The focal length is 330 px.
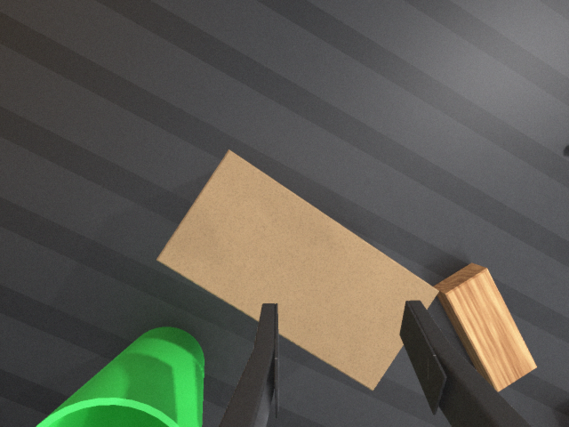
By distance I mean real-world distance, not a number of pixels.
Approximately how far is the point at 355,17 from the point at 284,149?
0.335 feet

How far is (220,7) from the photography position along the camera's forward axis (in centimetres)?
21.6

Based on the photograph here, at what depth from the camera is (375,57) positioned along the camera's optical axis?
0.752ft

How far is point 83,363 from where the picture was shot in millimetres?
224

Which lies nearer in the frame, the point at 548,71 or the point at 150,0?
the point at 150,0

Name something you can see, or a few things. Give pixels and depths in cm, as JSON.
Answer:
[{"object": "block", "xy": [484, 326], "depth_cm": 23.2}, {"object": "box", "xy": [295, 269], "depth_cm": 16.6}, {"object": "cup", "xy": [143, 384], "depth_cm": 14.8}]

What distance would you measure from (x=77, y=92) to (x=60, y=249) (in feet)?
0.334

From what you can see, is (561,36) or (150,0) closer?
(150,0)

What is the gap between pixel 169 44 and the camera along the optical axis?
0.705ft

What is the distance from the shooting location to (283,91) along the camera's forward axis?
22.4cm

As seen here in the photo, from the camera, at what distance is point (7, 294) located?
216 mm

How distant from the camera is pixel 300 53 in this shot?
8.81 inches

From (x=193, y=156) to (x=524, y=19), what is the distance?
254 millimetres

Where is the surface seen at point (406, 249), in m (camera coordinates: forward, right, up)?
(0.242, 0.089, -0.026)

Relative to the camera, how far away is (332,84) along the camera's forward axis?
0.746 ft

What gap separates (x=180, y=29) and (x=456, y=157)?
20.9cm

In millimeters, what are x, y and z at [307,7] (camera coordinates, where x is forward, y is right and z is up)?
(222, 15, 138)

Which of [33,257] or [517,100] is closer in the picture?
[33,257]
